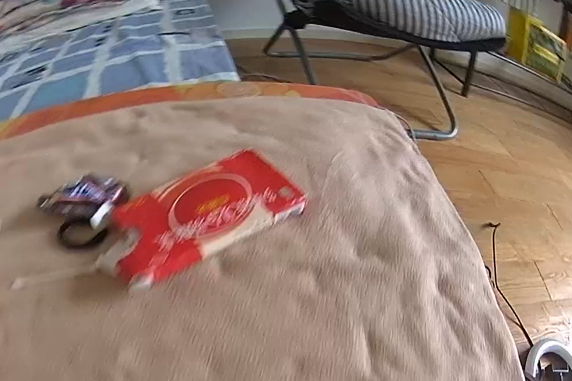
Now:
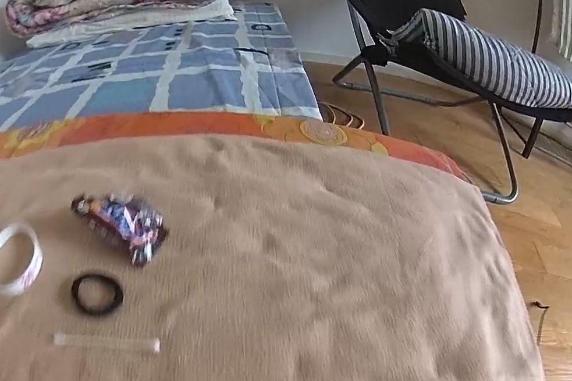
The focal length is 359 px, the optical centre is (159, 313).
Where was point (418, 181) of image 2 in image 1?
[327, 112]
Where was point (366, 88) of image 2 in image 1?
[295, 54]
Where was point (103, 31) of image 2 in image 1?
[37, 39]
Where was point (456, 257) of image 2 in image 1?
[367, 165]
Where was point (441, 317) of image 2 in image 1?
[355, 212]
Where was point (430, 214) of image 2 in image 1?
[339, 135]
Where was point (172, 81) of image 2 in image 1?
[102, 72]
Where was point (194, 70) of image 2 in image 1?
[122, 59]
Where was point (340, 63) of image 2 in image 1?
[267, 34]
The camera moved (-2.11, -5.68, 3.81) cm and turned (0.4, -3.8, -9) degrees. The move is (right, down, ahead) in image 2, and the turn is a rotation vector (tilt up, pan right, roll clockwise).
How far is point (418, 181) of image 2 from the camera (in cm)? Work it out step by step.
In image 1: (327, 112)
Lens distortion: too large to triangulate
Depth ≈ 28.0 cm
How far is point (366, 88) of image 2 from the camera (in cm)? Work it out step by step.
In image 1: (295, 54)
Lens distortion: too large to triangulate
Depth ≈ 101.0 cm
